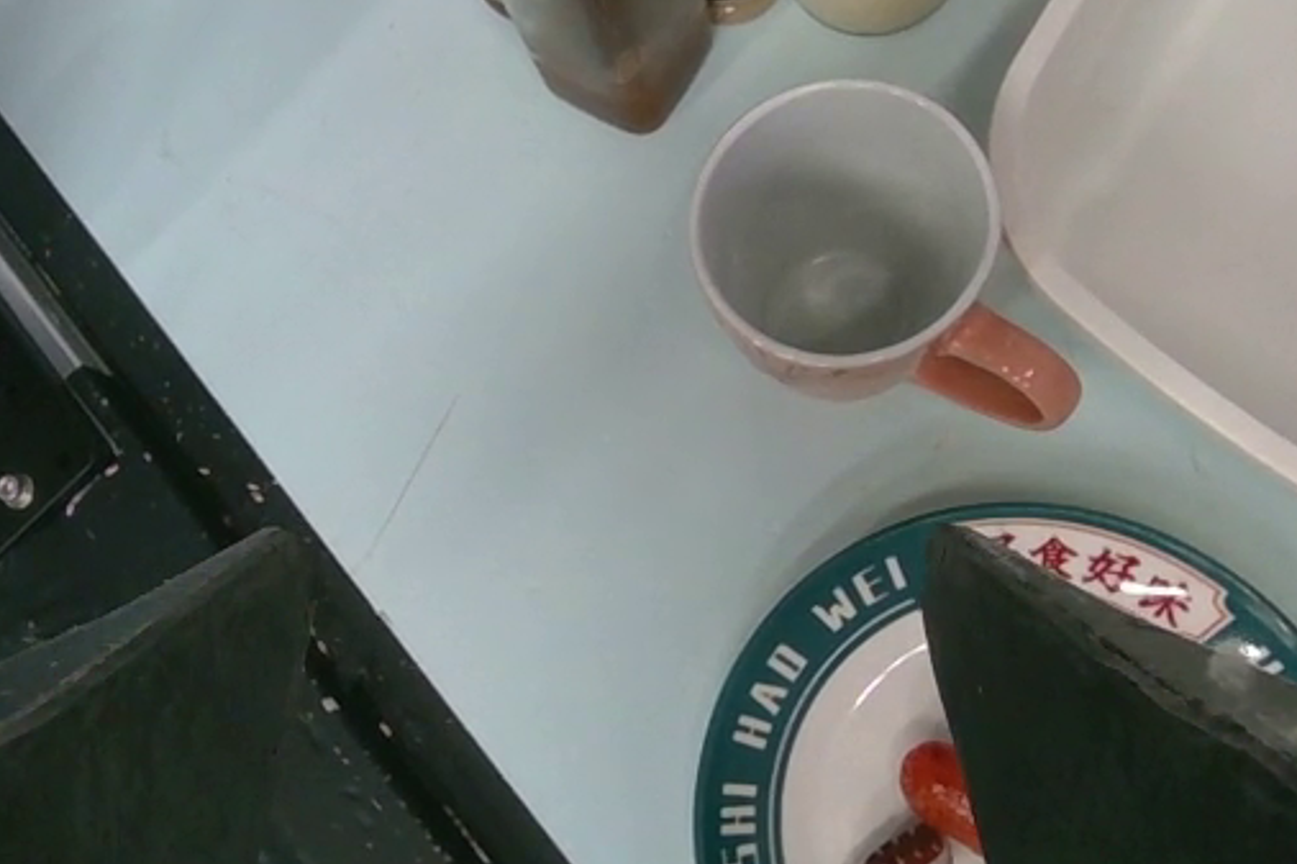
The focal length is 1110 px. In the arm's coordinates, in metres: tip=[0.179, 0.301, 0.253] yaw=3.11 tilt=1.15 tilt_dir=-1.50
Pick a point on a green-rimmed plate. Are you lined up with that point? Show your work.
Green-rimmed plate: pixel (829, 698)
Going straight down, the gripper lands at: (756, 636)
Error right in the picture ≈ 0.022 m
Error up in the picture ≈ -0.019 m
Picture right, in the arm's axes = (cos(yaw), sin(yaw)) = (cos(3.11), sin(3.11)) = (-1.000, 0.032)
Picture up, in the arm's axes = (-sin(yaw), cos(yaw)) = (-0.032, -1.000)
Move = error right · picture right + error up · picture up = 0.022 · (-1.000, 0.032) + (-0.019) · (-0.032, -1.000) = (-0.021, 0.020) m
Target = tip + move = (0.179, 0.301) + (-0.021, 0.020) = (0.158, 0.321) m
Length of the move = √((-0.021)² + 0.020²) = 0.029 m
Lined up (within 0.02 m)? 0.029 ≥ 0.02, so no
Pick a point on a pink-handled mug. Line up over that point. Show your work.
Pink-handled mug: pixel (844, 208)
Going straight down, the gripper lands at: (756, 636)
Error right in the picture ≈ 0.034 m
Error up in the picture ≈ 0.132 m
Picture right, in the arm's axes = (cos(yaw), sin(yaw)) = (cos(3.11), sin(3.11)) = (-1.000, 0.032)
Picture up, in the arm's axes = (-sin(yaw), cos(yaw)) = (-0.032, -1.000)
Move = error right · picture right + error up · picture up = 0.034 · (-1.000, 0.032) + 0.132 · (-0.032, -1.000) = (-0.038, -0.131) m
Target = tip + move = (0.179, 0.301) + (-0.038, -0.131) = (0.141, 0.170) m
Length of the move = √((-0.038)² + (-0.131)²) = 0.136 m
Lined up to begin with (within 0.02 m)? 0.136 ≥ 0.02, so no
